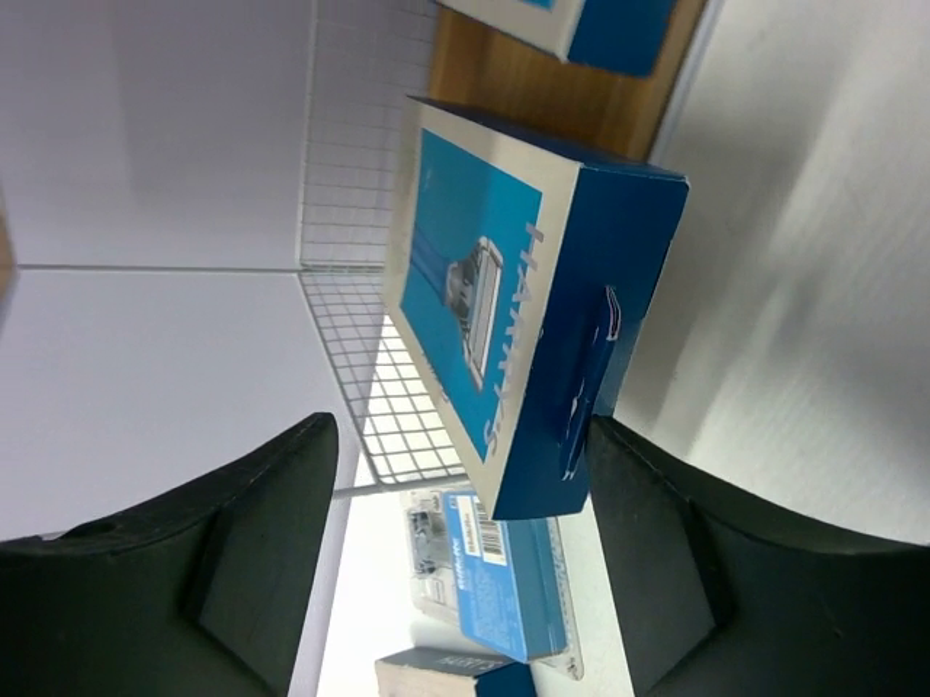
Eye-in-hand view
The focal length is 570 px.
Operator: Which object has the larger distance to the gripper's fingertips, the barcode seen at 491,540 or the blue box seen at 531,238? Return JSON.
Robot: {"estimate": "barcode"}
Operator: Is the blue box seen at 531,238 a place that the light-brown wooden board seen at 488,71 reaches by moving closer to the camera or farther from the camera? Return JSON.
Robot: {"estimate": "closer"}
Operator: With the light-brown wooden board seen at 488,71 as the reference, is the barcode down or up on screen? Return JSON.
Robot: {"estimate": "down"}
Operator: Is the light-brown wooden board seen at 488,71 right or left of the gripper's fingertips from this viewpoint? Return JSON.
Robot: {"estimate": "right"}
